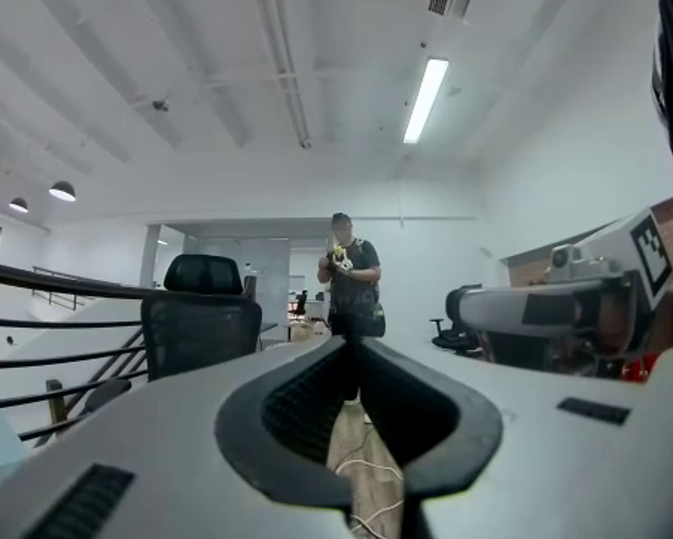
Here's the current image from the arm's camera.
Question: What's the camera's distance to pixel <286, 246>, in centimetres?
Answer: ~511.6cm

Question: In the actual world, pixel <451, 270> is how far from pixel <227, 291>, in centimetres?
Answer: ~311.1cm

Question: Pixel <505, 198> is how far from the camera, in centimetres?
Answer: ~265.3cm

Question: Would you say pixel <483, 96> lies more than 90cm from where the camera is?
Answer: yes

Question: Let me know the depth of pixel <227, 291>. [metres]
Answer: ~1.033m

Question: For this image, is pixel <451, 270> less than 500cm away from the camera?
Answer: yes

